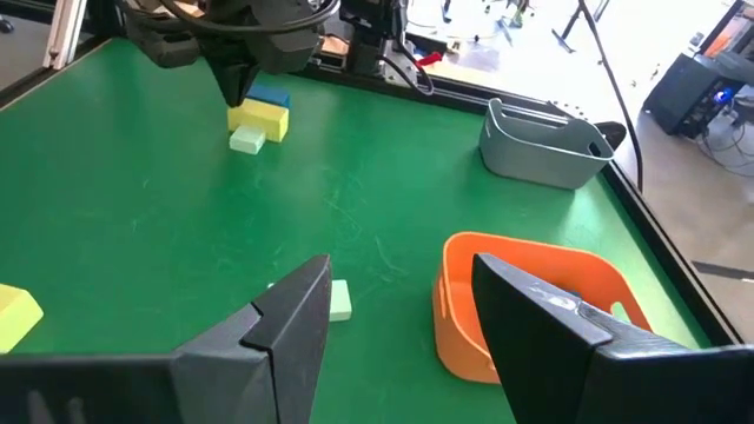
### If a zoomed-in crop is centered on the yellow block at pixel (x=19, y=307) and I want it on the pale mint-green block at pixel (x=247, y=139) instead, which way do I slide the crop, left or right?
right

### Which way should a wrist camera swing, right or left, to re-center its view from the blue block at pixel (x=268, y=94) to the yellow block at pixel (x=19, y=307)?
left

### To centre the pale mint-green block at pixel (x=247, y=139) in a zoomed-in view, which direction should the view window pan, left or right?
left

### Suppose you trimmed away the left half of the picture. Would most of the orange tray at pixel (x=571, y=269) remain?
yes

